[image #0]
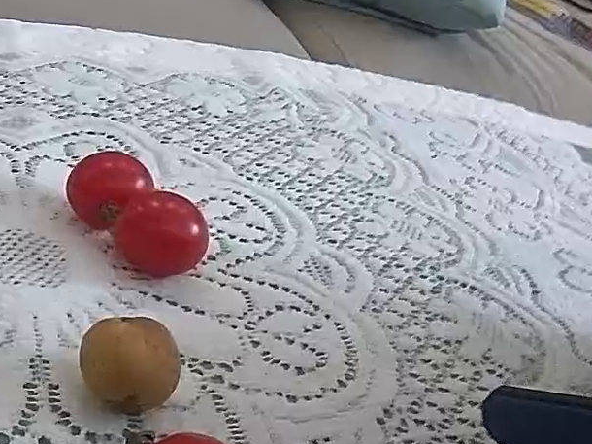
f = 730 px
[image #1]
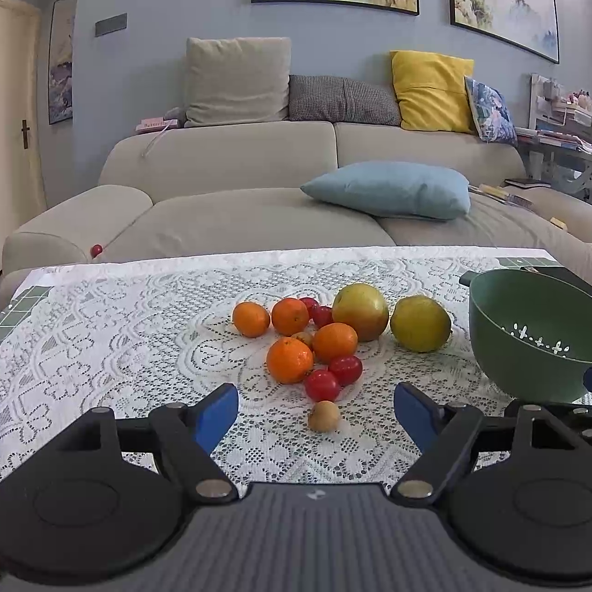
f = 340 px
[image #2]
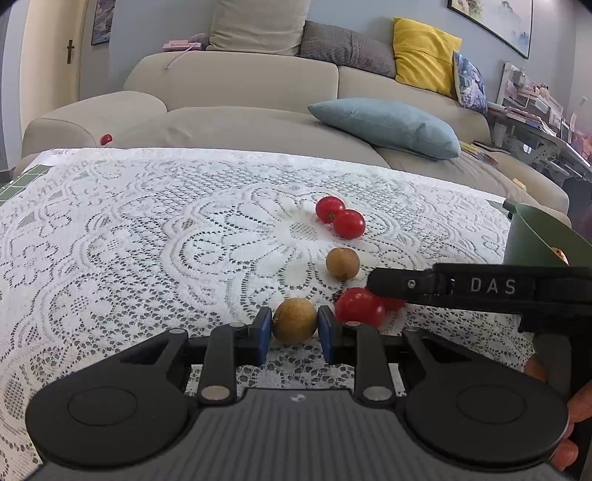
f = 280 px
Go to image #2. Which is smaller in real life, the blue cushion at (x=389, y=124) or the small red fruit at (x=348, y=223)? small red fruit
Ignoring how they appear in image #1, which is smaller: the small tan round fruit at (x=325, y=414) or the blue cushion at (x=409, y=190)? small tan round fruit
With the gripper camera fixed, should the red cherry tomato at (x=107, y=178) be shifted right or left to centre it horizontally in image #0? right
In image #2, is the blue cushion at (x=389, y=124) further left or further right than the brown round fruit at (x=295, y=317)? right
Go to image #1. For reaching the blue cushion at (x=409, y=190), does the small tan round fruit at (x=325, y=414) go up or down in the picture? up
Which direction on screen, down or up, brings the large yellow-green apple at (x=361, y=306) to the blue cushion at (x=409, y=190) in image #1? up
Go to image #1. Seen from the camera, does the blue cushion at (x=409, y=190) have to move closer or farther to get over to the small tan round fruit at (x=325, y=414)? closer
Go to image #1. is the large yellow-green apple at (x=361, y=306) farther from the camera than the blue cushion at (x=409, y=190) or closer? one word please closer
